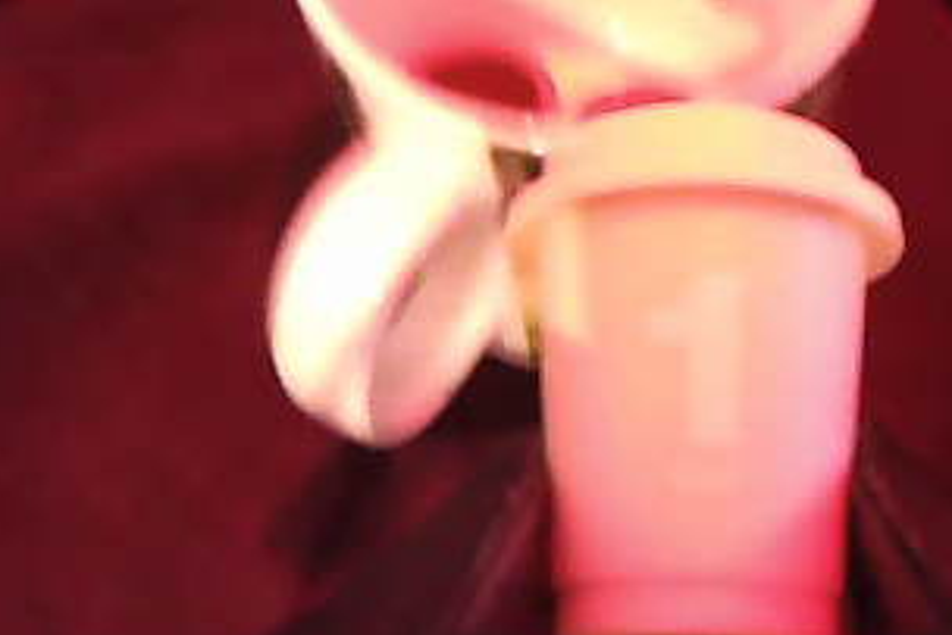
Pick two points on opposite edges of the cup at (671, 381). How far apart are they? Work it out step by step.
True span ≈ 2.8 cm
Edge pixels: (543, 381), (859, 381)
Span in pixels = 859 − 543 = 316 px
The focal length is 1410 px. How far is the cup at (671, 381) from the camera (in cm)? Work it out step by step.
Distance from the camera = focal length × true span ÷ span in pixels = 1410 × 2.8 ÷ 316 = 12.5 cm
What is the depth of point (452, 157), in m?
0.18
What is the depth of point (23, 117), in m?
0.25
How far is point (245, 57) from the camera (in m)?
0.26
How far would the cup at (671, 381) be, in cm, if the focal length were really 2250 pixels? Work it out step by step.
Distance from the camera = focal length × true span ÷ span in pixels = 2250 × 2.8 ÷ 316 = 19.9 cm
